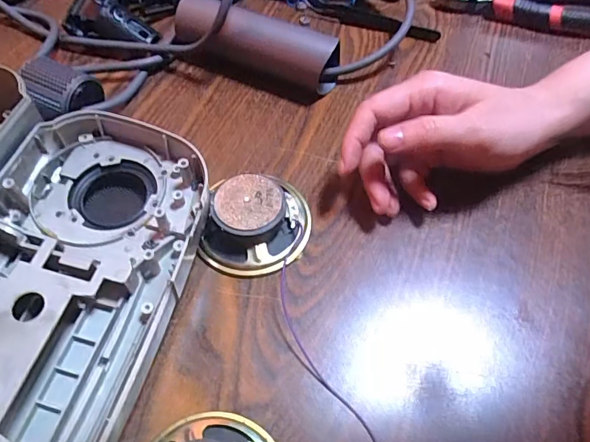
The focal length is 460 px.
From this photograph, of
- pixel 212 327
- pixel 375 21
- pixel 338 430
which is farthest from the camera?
pixel 375 21

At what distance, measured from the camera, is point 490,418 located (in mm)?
226

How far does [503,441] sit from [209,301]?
167mm

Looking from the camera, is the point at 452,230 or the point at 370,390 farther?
the point at 452,230

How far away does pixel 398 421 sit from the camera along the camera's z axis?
0.735 ft

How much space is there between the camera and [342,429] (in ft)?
0.722

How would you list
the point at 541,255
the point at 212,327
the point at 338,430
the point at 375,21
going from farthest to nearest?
the point at 375,21 > the point at 541,255 > the point at 212,327 > the point at 338,430

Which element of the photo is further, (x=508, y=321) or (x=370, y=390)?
(x=508, y=321)

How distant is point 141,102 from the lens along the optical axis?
0.343m

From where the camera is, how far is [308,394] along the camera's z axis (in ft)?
0.748

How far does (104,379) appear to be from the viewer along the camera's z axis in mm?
220

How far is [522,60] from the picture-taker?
0.379 meters

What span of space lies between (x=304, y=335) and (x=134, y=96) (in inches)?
8.81

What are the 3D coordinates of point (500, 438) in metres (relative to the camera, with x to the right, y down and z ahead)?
(0.101, 0.108, 0.222)

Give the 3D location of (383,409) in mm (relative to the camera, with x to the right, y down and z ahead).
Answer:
(44, 96, 226)

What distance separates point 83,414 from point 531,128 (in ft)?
0.917

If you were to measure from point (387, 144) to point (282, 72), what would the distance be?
0.129m

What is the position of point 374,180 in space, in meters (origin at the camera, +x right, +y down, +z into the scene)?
(0.046, -0.023, 0.274)

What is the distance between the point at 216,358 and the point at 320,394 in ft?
0.188

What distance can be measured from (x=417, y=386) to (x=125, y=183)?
213 millimetres

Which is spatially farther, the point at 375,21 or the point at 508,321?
the point at 375,21

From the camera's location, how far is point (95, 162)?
28.2 centimetres

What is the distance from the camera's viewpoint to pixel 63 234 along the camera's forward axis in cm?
25.0
